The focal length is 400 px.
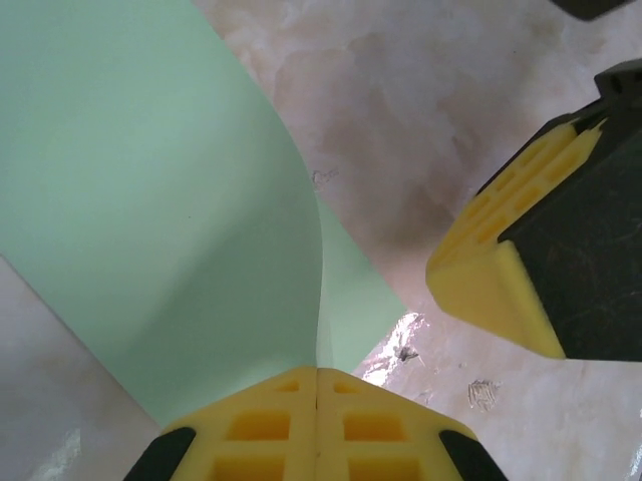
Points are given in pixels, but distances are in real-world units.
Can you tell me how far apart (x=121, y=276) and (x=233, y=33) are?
104 millimetres

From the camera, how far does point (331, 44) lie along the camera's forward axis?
172mm

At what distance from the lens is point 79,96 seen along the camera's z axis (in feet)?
0.439

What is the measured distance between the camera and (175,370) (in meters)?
0.131

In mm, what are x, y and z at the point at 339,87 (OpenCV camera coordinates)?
(11, -68, 170)

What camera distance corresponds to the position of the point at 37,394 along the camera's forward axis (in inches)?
4.62

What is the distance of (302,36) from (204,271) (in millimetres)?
108

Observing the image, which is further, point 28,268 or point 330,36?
point 330,36

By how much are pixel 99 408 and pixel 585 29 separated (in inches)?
12.46

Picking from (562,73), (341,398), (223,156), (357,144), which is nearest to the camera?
(341,398)

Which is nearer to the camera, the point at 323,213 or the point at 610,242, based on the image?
the point at 610,242

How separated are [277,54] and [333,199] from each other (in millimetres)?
65

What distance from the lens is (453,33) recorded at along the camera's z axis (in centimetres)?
19.9

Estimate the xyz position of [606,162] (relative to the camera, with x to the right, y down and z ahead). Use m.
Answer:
(0.058, -0.016, 0.078)

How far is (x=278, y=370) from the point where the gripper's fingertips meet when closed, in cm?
5.3

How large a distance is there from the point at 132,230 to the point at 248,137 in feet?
0.180

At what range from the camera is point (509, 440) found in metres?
0.172

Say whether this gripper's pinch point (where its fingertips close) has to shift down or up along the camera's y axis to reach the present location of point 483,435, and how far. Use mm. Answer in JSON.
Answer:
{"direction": "down", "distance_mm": 48}

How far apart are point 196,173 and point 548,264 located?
0.376 feet

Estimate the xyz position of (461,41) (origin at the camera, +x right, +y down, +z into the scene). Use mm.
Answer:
(75, -104, 200)

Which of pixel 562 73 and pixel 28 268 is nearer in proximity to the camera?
pixel 28 268

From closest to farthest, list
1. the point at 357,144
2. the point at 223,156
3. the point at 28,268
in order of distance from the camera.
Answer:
the point at 28,268 < the point at 223,156 < the point at 357,144

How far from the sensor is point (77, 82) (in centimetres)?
13.4

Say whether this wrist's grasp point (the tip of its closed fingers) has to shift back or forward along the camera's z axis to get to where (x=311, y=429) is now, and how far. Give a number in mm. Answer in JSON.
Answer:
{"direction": "back", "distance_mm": 30}

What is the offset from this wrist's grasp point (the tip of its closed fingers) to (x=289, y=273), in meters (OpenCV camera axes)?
(-0.010, -0.023, 0.056)

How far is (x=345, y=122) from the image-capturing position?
0.169m

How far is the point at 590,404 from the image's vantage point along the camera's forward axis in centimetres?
19.2
